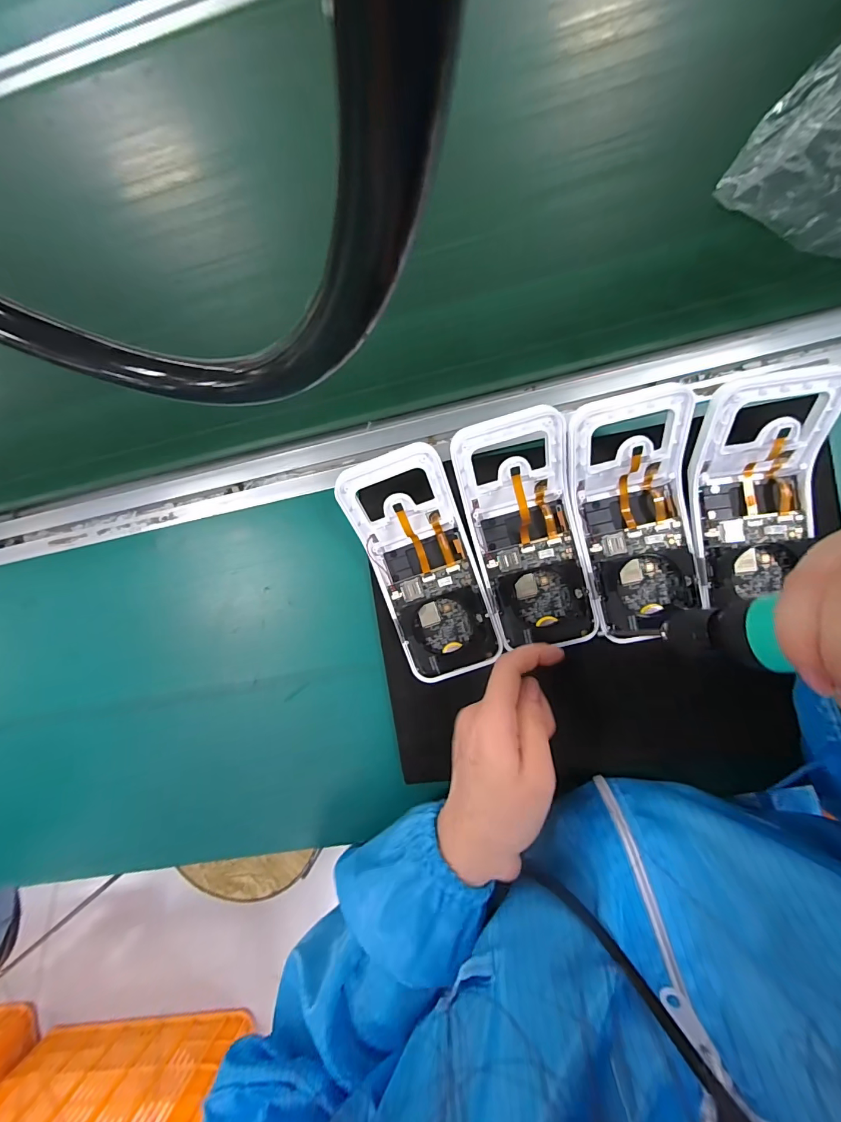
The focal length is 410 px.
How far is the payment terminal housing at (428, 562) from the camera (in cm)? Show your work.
Endpoints: (380, 455), (465, 673)
True size ~ 17.8 cm
Size in the image = sqrt((465 - 380)**2 + (673 - 455)**2) = 234 px
Depth = focal length * true size / size in the image = 410 * 17.8 / 234 = 31.2 cm
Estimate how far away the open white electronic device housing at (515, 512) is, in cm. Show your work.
Endpoints: (506, 415), (540, 643)
True size ~ 17.0 cm
Size in the image = sqrt((540 - 506)**2 + (643 - 415)**2) = 231 px
Depth = focal length * true size / size in the image = 410 * 17.0 / 231 = 30.2 cm
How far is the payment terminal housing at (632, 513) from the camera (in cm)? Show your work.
Endpoints: (633, 391), (635, 642)
True size ~ 18.0 cm
Size in the image = sqrt((635 - 633)**2 + (642 - 391)**2) = 251 px
Depth = focal length * true size / size in the image = 410 * 18.0 / 251 = 29.4 cm
